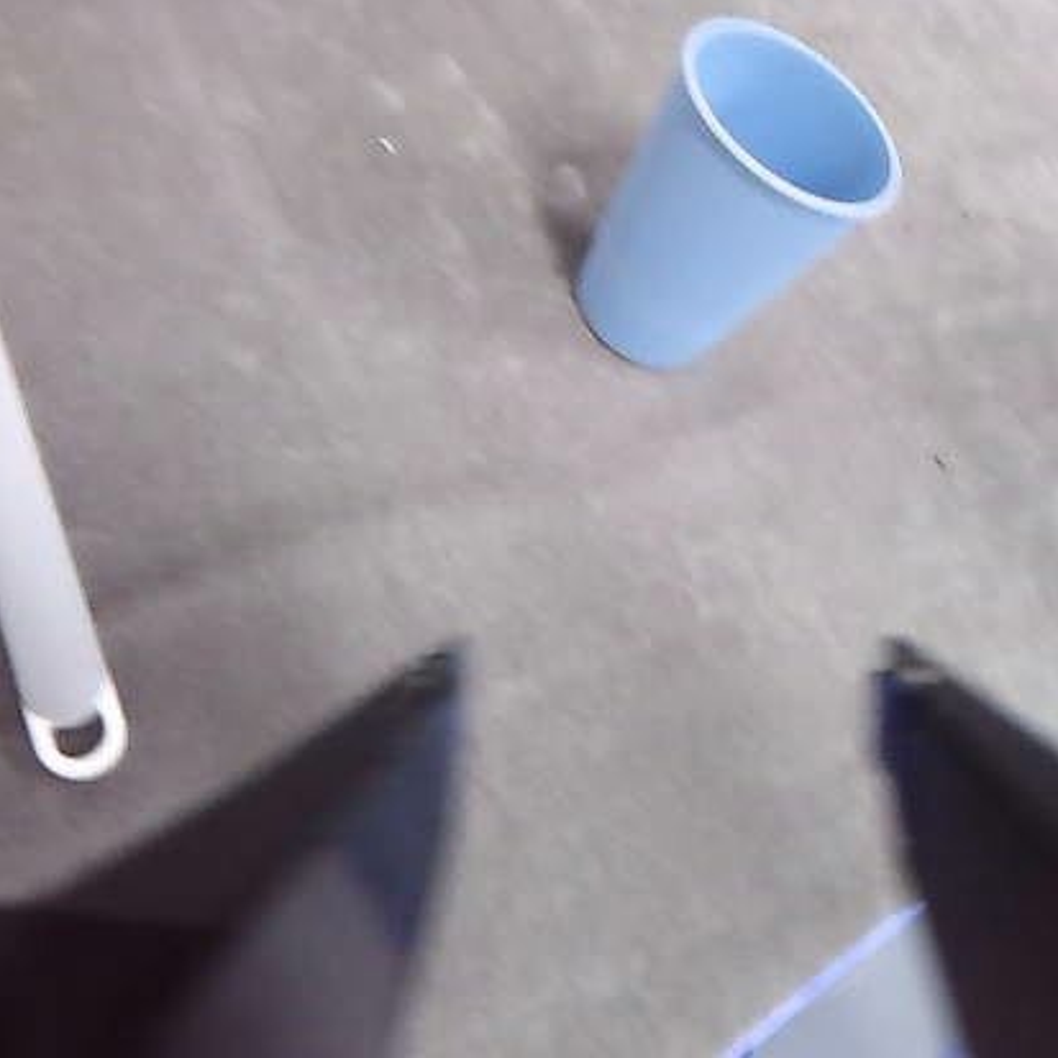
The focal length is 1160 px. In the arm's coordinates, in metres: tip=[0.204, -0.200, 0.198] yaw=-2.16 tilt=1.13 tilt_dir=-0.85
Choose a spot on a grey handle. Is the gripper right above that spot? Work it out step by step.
Grey handle: pixel (62, 675)
Spot straight below the gripper: (268, 1052)
Offset right in the picture ~ -0.065 m
Offset up in the picture ~ 0.071 m
Picture right, in the arm's axes = (cos(yaw), sin(yaw)) = (cos(-2.16), sin(-2.16)) = (-0.556, -0.831)
Picture up, in the arm's axes = (-sin(yaw), cos(yaw)) = (0.831, -0.556)
Move = offset right * picture right + offset up * picture up = -0.065 * (-0.556, -0.831) + 0.071 * (0.831, -0.556) = (0.095, 0.015) m
New position = tip + move = (0.204, -0.200) + (0.095, 0.015) = (0.299, -0.185) m
Distance to move = sqrt(0.095**2 + 0.015**2) = 0.096 m
Lined up (within 0.02 m)? 0.096 >= 0.02, so no
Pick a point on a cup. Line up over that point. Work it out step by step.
Cup: pixel (677, 288)
Spot straight below the gripper: (268, 1052)
Offset right in the picture ~ 0.074 m
Offset up in the picture ~ 0.231 m
Picture right, in the arm's axes = (cos(yaw), sin(yaw)) = (cos(-2.16), sin(-2.16)) = (-0.556, -0.831)
Picture up, in the arm's axes = (-sin(yaw), cos(yaw)) = (0.831, -0.556)
Move = offset right * picture right + offset up * picture up = 0.074 * (-0.556, -0.831) + 0.231 * (0.831, -0.556) = (0.151, -0.190) m
New position = tip + move = (0.204, -0.200) + (0.151, -0.190) = (0.355, -0.390) m
Distance to move = sqrt(0.151**2 + (-0.190)**2) = 0.243 m
Already lined up (within 0.02 m)? 0.243 >= 0.02, so no
